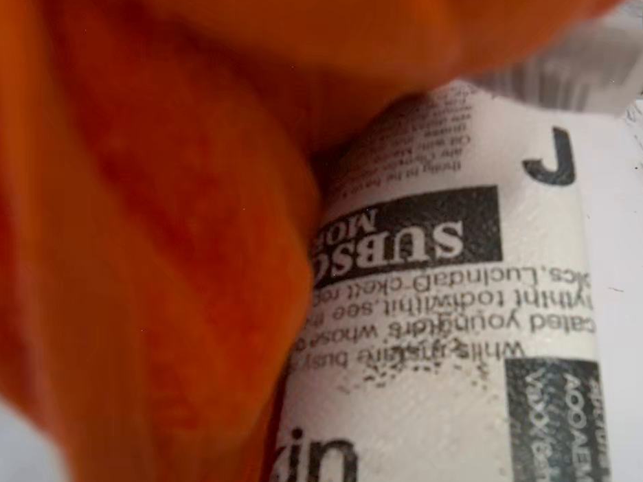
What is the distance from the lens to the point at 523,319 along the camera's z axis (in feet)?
0.207

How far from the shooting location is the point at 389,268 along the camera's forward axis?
0.074m

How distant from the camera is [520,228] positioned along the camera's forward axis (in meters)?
0.070

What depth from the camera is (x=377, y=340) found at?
69mm

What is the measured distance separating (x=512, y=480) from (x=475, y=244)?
3.3 cm

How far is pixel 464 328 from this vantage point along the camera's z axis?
6.5 cm

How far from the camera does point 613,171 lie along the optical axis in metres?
0.335

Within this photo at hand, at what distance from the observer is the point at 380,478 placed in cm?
6.0

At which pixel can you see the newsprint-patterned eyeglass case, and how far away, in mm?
(444, 385), 62 mm

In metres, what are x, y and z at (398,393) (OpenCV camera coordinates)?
(0.011, 0.021, 0.064)

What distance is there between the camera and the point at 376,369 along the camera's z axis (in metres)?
0.067

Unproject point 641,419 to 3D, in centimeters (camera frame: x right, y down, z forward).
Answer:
(18.3, 9.6, 22.6)
